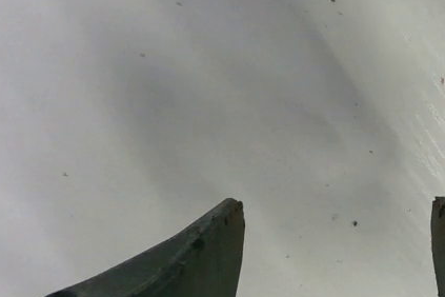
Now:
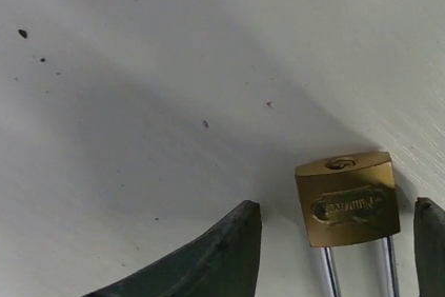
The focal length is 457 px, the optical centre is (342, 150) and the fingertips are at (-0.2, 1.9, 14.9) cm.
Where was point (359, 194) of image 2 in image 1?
out of view
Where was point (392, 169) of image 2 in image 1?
out of view
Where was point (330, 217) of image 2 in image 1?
out of view
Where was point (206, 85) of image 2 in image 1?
out of view
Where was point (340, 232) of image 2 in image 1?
out of view
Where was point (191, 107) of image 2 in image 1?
[434, 65]
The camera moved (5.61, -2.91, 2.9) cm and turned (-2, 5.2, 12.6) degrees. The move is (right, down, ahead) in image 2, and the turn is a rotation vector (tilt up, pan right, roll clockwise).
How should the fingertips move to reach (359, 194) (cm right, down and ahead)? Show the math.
Same point in image 1: out of view, so can't triangulate
Depth: about 13.8 cm
Right of the camera = (x - centre x) * depth / focal length = (359 - 342) * 13.8 / 457 = 0.5 cm
Down from the camera = (y - centre y) * depth / focal length = (194 - 150) * 13.8 / 457 = 1.3 cm
Offset = (right, down, depth) - fingertips = (0.5, 1.3, 13.8) - (-0.2, 1.9, 14.9) = (0.7, -0.6, -1.1) cm
Between the fingers? maybe
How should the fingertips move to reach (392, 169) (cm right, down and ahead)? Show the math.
Same point in image 1: out of view, so can't triangulate
Depth: about 13.8 cm
Right of the camera = (x - centre x) * depth / focal length = (392 - 342) * 13.8 / 457 = 1.5 cm
Down from the camera = (y - centre y) * depth / focal length = (169 - 150) * 13.8 / 457 = 0.6 cm
Offset = (right, down, depth) - fingertips = (1.5, 0.6, 13.8) - (-0.2, 1.9, 14.9) = (1.7, -1.3, -1.1) cm
Between the fingers? maybe
